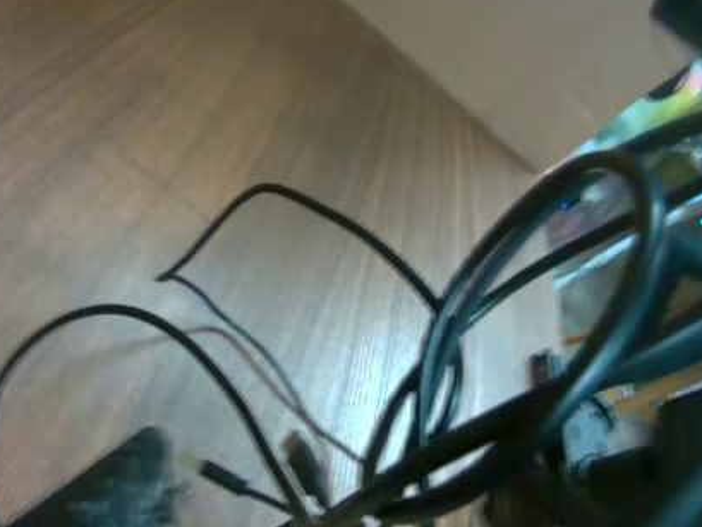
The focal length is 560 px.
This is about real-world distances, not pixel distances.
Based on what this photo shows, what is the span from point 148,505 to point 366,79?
2.075 ft

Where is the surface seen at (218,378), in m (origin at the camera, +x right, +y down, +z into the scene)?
(-0.080, 0.069, 0.332)

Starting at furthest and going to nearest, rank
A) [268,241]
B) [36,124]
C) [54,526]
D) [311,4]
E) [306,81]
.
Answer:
[311,4] → [306,81] → [268,241] → [36,124] → [54,526]

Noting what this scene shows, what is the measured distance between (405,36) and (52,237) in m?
0.593

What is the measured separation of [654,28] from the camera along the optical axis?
0.697 metres

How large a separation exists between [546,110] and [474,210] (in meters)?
0.242

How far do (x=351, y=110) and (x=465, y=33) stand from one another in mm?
257

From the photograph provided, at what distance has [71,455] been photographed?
26.0 cm

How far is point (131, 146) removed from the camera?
37.9 centimetres

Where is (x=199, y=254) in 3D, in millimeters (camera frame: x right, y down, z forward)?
(-101, -6, 370)

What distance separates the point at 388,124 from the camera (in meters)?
0.636

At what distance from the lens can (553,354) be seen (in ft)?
1.893

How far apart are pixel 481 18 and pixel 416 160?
24.4 cm

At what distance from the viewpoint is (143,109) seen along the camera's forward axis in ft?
1.327

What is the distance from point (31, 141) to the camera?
332 mm

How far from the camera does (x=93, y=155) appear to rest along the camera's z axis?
35.6cm

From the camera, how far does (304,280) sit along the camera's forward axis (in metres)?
0.420

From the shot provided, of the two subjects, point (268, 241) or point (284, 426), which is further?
point (268, 241)

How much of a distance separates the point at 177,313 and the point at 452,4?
0.583 m

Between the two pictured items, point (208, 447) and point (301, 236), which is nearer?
point (208, 447)

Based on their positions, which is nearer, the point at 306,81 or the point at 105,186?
the point at 105,186

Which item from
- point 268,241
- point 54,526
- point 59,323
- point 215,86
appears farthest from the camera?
point 215,86

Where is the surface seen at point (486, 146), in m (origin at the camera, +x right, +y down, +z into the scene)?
(0.189, -0.163, 0.785)
